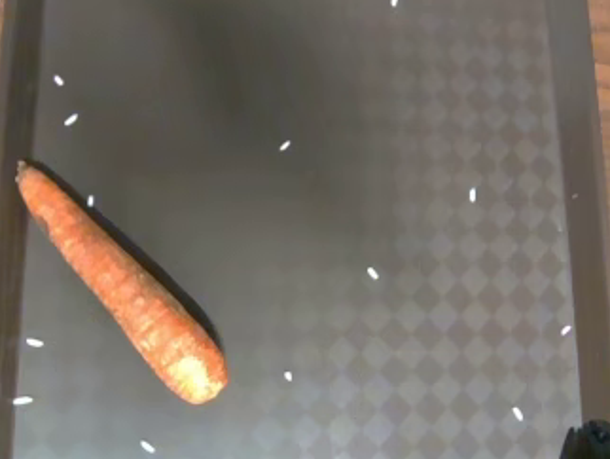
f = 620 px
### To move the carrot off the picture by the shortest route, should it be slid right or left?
left

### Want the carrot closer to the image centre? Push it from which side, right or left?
left

